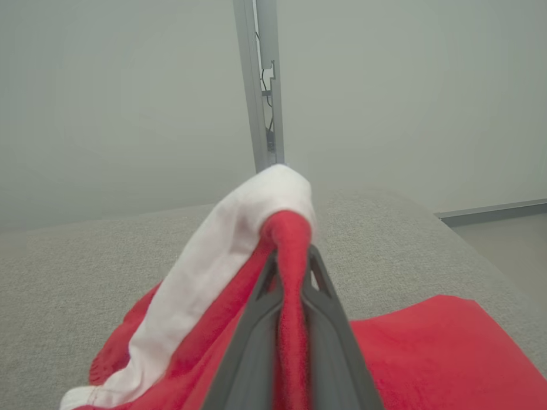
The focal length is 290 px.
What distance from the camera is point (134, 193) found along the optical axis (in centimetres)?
64.2

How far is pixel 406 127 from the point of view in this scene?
66.4cm

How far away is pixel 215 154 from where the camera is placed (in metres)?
0.631

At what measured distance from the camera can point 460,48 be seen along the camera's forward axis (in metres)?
0.577

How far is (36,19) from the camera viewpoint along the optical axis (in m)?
0.458

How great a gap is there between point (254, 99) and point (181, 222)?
1.151ft

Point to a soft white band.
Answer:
(207, 275)

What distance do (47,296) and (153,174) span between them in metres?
0.410

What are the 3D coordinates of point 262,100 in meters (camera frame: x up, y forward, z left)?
(0.216, 0.594, 0.022)

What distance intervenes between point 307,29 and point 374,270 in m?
0.480

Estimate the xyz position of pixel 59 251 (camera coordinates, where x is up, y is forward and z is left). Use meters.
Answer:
(-0.048, 0.304, 0.222)

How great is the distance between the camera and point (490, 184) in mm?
793

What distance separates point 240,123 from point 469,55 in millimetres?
511

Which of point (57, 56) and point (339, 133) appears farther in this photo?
point (339, 133)

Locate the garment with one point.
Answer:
(442, 347)

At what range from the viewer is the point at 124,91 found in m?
0.538

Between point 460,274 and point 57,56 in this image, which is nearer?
point 460,274

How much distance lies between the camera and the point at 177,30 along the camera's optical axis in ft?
1.658

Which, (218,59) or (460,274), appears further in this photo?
(218,59)
